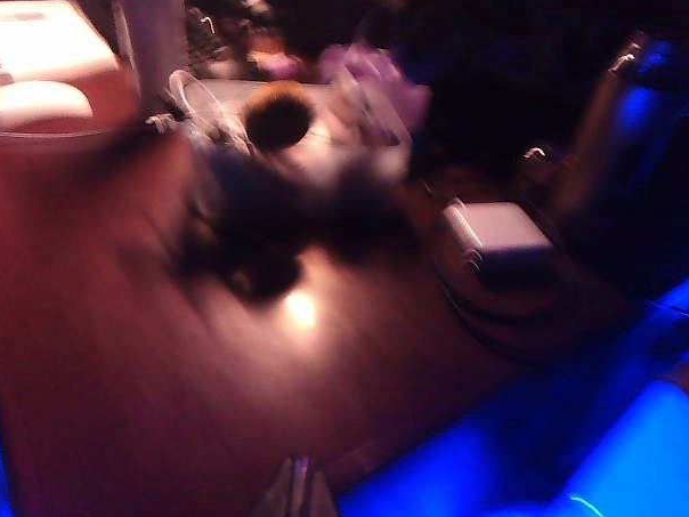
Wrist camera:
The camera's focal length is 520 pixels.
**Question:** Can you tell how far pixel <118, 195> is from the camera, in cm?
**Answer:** 56.1 centimetres

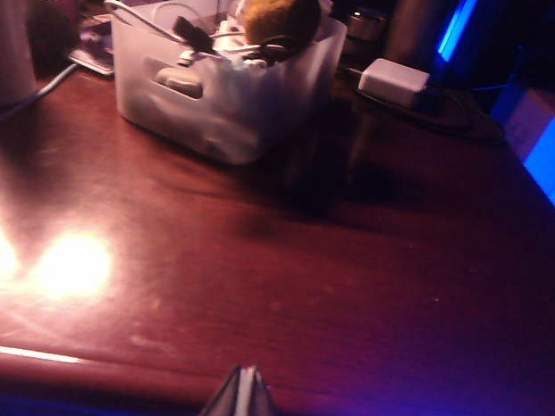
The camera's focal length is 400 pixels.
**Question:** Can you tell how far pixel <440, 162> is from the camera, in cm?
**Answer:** 41.9 centimetres

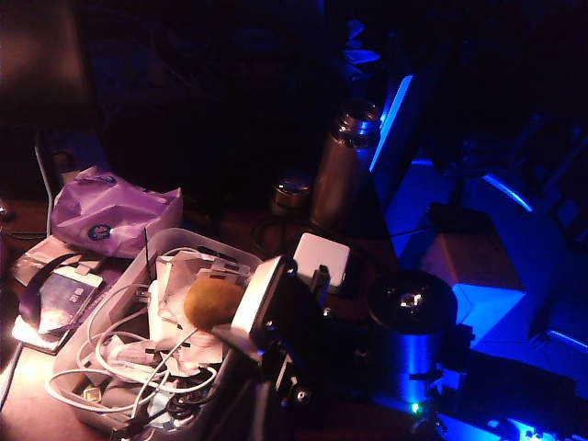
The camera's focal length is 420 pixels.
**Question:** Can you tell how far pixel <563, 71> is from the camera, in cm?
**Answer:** 173.0 centimetres

